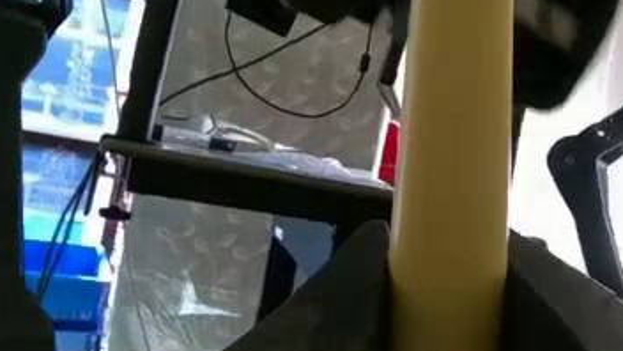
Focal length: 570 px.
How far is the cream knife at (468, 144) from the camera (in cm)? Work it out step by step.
Real size ≈ 1.5 cm
Edge pixels: (402, 141), (508, 146)
Apparent size = √((508 - 402)² + (146 - 141)²) = 106 px
Distance = focal length · real size / apparent size = 570 · 1.5 / 106 = 8.1 cm
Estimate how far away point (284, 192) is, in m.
0.754
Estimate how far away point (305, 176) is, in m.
0.762
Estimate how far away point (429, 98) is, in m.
0.082
